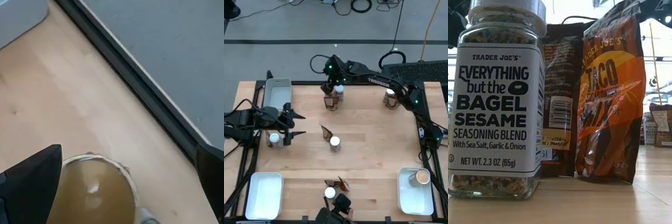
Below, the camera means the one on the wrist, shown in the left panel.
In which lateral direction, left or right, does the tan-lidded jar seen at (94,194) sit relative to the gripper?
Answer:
left
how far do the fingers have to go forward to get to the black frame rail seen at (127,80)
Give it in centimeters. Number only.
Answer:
14.9
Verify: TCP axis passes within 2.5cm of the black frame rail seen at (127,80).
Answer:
Yep
